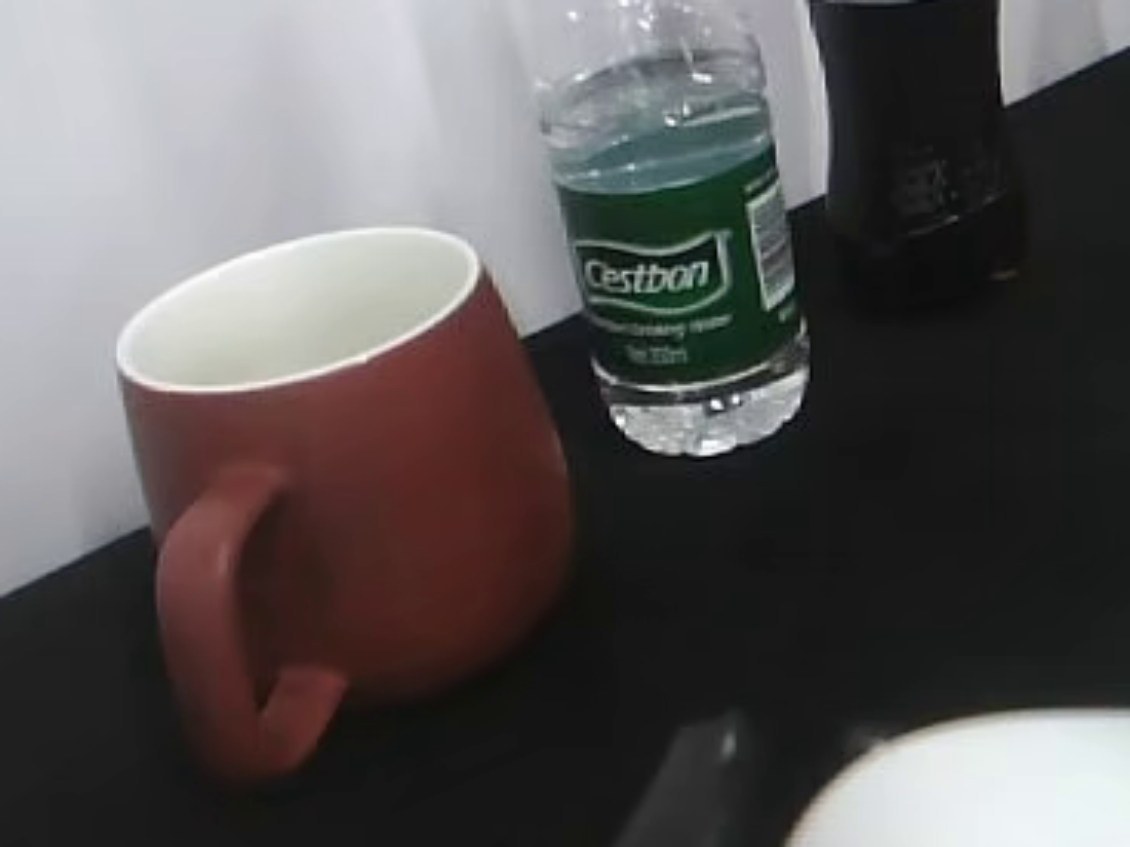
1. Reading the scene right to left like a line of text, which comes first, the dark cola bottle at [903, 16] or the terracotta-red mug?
the dark cola bottle
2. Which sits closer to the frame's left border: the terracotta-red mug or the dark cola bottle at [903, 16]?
the terracotta-red mug
